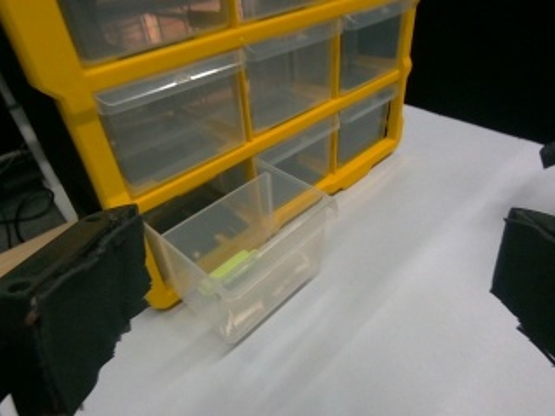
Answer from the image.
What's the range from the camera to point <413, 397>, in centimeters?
The depth is 27.1 cm.
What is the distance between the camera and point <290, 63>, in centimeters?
Estimated at 33.8 cm.
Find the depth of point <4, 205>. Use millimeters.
Its depth is about 1595 mm.
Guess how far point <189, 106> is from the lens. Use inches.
The camera is 11.1 in from point <189, 106>.
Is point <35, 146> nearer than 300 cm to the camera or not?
Yes
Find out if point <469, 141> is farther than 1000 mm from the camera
No
